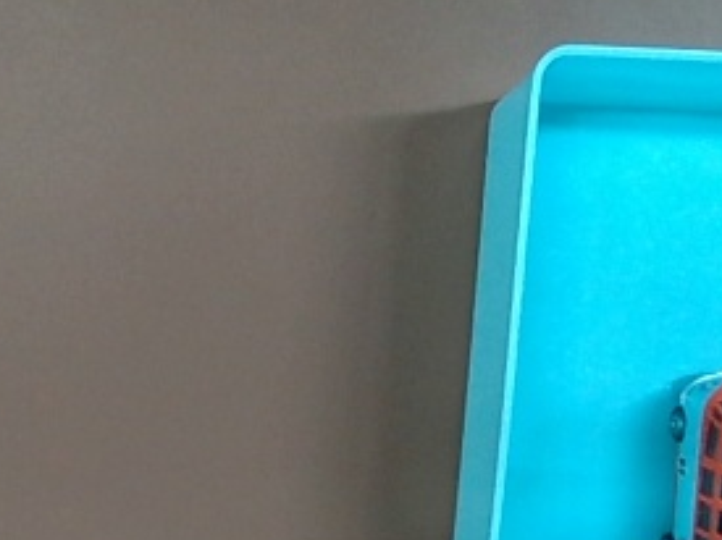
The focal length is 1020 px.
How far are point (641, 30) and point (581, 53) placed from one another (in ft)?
0.427

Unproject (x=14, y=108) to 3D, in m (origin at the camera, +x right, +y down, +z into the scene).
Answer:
(-0.178, -0.083, 0.518)

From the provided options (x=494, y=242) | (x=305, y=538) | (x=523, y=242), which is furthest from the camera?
(x=305, y=538)

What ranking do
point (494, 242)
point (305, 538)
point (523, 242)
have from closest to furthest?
point (523, 242) → point (494, 242) → point (305, 538)

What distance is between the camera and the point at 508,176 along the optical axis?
0.495 metres

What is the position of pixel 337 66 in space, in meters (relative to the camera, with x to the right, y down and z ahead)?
(-0.014, -0.103, 0.542)

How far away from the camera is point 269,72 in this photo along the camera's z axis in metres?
0.537

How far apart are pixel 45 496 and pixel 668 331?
13.77 inches

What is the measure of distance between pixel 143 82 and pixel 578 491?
1.060 ft

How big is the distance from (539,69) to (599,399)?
0.203 metres

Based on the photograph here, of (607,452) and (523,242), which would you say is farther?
(607,452)

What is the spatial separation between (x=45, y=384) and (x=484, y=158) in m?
0.260

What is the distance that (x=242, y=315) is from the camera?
0.540 meters

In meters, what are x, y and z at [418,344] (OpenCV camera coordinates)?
(0.030, 0.041, 0.556)

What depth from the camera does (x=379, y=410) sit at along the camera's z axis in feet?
1.818

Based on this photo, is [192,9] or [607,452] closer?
[192,9]

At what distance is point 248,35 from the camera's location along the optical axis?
53.4 cm

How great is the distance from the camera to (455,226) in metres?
0.556

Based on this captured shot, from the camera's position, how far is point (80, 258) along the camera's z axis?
1.726 ft

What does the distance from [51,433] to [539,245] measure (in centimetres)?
28.0

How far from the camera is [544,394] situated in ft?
1.864

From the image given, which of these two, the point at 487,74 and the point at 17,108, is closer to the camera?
the point at 17,108

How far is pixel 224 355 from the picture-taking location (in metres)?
0.540
